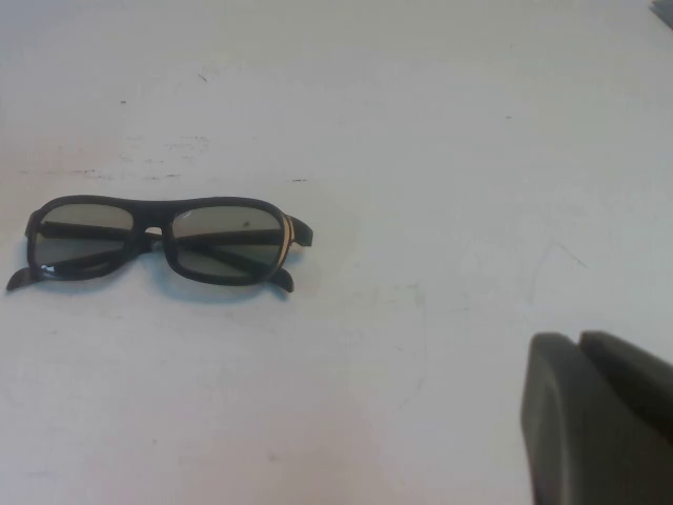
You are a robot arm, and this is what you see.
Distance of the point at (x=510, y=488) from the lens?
The camera is 24cm from the point at (x=510, y=488).
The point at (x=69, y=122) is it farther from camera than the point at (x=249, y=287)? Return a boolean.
true
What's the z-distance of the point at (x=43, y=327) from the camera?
Its depth is about 31cm.
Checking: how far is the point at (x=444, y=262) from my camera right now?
34cm.
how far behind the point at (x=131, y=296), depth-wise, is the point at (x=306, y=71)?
17cm farther.
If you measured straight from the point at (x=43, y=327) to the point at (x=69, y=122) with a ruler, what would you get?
My estimate is 19cm.
